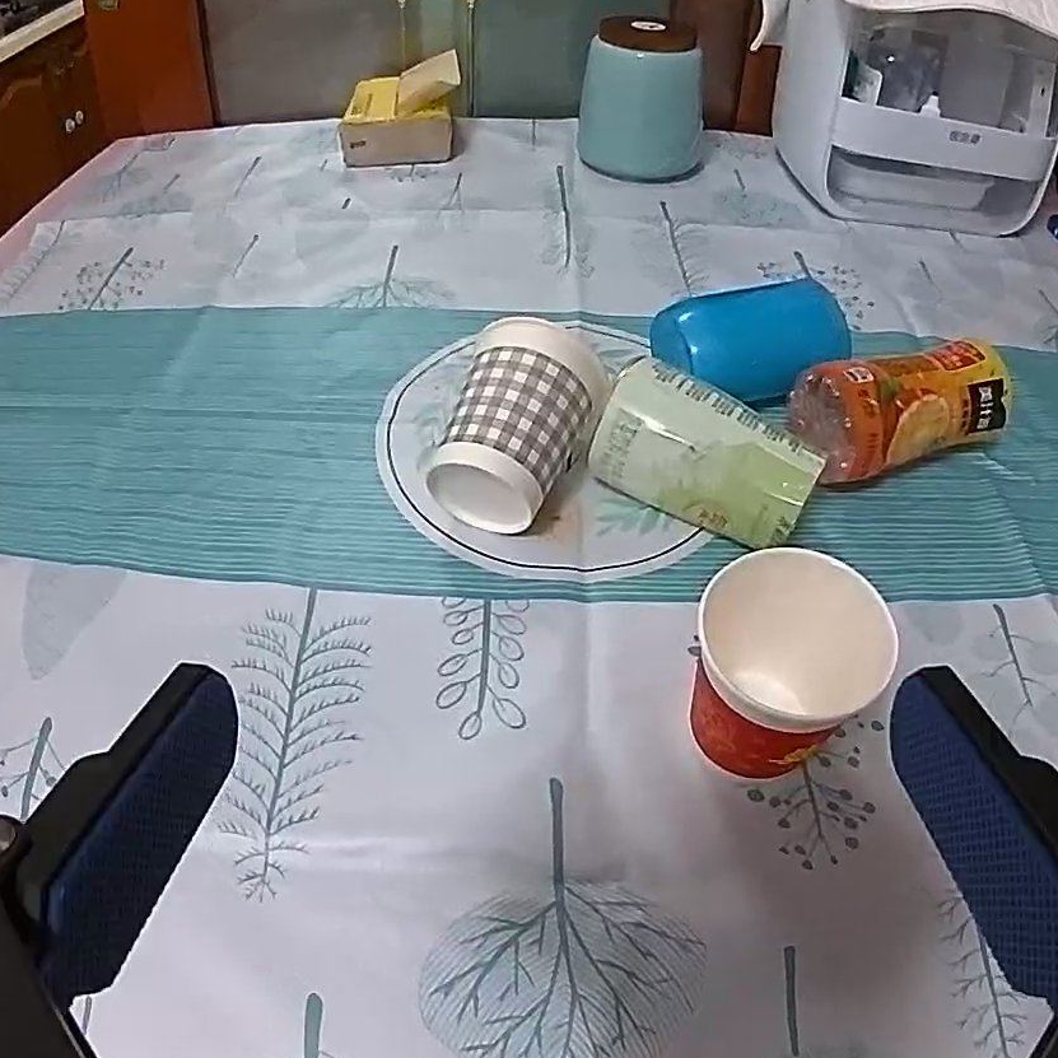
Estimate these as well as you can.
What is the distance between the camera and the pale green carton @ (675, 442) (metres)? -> 0.349 m.
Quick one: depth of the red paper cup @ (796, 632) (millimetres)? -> 261 mm.
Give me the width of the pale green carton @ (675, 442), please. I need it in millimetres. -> 59 mm.
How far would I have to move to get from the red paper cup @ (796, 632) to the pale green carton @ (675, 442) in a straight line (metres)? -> 0.115 m.
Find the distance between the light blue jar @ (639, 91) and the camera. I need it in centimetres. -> 61.1 cm.
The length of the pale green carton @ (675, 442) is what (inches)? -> 3.9 in.
